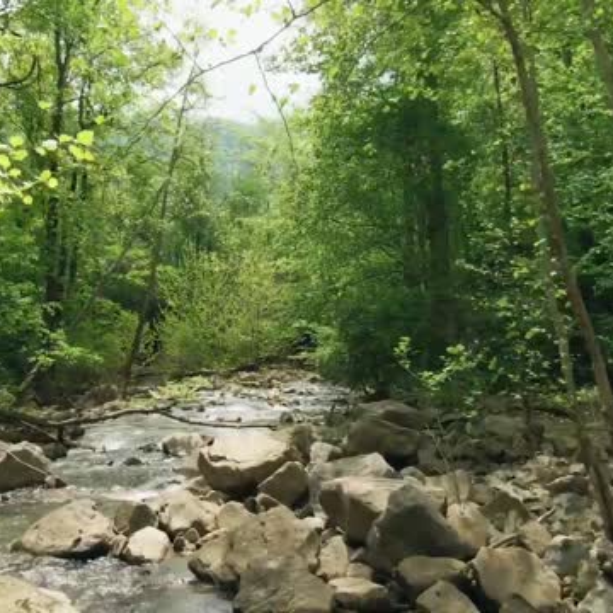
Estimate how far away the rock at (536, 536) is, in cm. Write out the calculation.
Edge pixels: (520, 526), (549, 545)
Real span ≈ 30.5 cm
Apparent span = √((549 − 520)² + (545 − 526)²) = 35 px
Focal length ≈ 780 px
Depth = focal length × real span / apparent span = 780 × 30.5 / 35 = 679.7 cm
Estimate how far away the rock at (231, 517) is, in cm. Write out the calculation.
Edge pixels: (216, 515), (251, 515)
Real span ≈ 38.4 cm
Apparent span = 251 − 216 = 35 px
Depth = focal length × real span / apparent span = 780 × 38.4 / 35 = 855.8 cm
